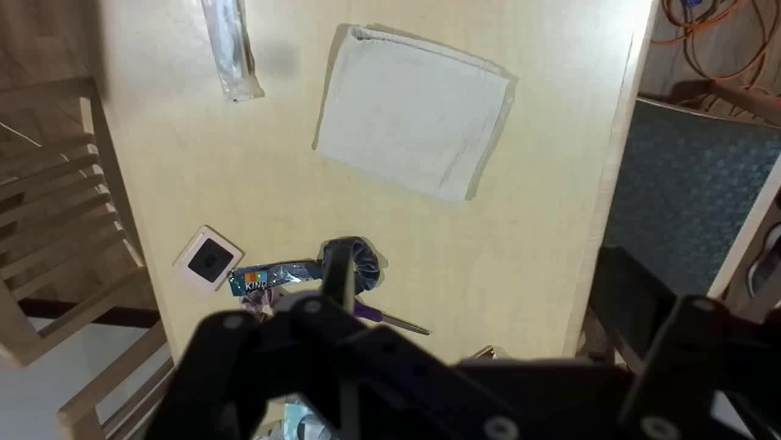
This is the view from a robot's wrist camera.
width of the beige cloth at pixel (418, 98) in scene (meters): 0.234
sensor-to-beige cloth at pixel (418, 98) distance (meters): 0.587
